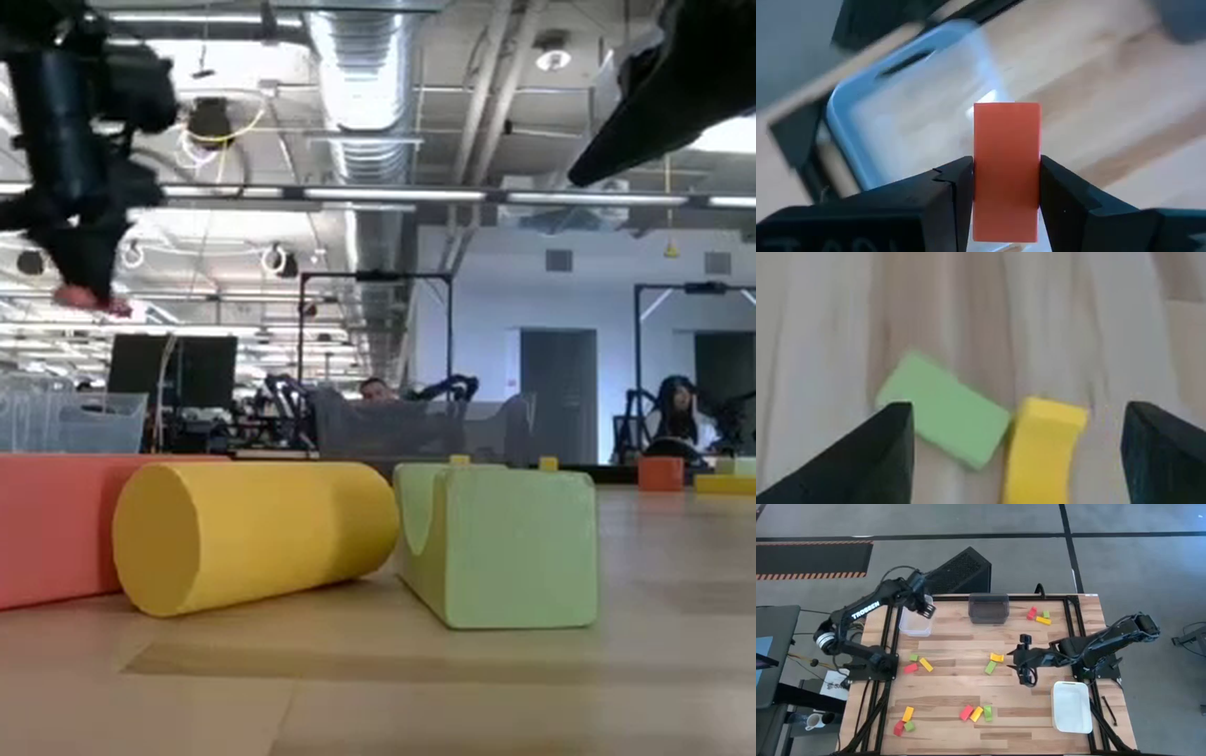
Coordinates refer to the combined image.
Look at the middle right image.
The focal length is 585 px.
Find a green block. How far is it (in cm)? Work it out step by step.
Pixel: (947, 409)
Edge pixels: (891, 375), (997, 446)
Apparent span = √((997 - 891)² + (446 - 375)²) = 128 px
Real span ≈ 6.1 cm
Depth = focal length × real span / apparent span = 585 × 6.1 / 128 = 27.9 cm
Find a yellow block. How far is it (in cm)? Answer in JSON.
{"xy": [1041, 470], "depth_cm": 27.6}
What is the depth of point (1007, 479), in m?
0.277
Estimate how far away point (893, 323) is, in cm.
31.0
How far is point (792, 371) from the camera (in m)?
0.286
